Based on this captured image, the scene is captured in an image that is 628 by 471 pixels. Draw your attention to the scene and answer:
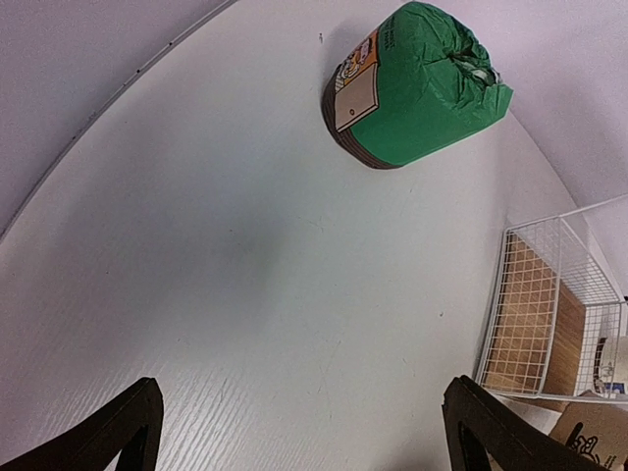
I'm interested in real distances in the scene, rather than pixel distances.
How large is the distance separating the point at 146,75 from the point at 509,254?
0.426 m

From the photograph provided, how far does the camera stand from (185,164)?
9.09 inches

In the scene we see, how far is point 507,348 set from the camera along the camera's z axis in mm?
314

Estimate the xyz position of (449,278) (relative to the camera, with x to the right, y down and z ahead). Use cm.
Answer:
(14.6, 4.9, 31.2)

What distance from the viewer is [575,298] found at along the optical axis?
16.58 inches

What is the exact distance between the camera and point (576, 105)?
389mm

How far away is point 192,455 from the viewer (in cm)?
18.8

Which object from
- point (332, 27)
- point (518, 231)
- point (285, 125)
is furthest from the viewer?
point (518, 231)

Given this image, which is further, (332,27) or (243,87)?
(332,27)

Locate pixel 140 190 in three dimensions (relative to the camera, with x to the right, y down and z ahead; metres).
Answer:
(-0.115, -0.027, 0.214)

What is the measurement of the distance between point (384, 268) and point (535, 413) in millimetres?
348

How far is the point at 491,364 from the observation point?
30.4 centimetres

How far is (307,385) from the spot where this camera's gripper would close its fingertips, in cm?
15.4

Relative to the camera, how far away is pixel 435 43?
19.7 centimetres

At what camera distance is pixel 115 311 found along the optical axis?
191 millimetres

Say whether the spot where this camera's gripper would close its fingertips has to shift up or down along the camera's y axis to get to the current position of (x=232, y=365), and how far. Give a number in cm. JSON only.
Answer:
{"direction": "down", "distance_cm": 4.1}

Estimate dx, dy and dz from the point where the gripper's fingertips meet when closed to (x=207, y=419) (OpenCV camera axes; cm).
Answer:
(-6.7, 7.8, 10.6)

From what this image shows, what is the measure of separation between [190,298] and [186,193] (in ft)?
0.242

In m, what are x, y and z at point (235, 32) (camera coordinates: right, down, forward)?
(-0.065, -0.184, 0.272)

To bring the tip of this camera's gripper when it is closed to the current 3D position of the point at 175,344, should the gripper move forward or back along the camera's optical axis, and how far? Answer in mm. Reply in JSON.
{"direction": "forward", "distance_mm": 110}

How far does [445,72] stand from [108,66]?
23.6 cm

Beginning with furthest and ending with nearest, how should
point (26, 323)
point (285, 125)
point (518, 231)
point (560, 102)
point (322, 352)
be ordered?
point (560, 102), point (518, 231), point (285, 125), point (322, 352), point (26, 323)

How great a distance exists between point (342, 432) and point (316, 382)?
0.053 m

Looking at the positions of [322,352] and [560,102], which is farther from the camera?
[560,102]

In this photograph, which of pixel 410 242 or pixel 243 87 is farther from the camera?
pixel 410 242

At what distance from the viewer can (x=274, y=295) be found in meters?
0.238

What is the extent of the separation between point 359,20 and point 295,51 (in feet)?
0.394
